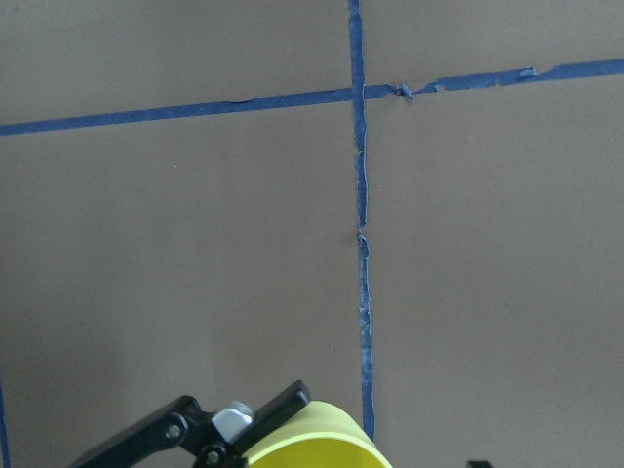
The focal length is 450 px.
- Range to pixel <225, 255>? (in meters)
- 0.393 m
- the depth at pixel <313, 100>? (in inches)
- 14.1 in
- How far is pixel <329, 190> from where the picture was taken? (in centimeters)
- 36.3 cm
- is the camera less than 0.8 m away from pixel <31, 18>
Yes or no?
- Yes
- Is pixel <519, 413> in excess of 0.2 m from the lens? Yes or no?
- Yes
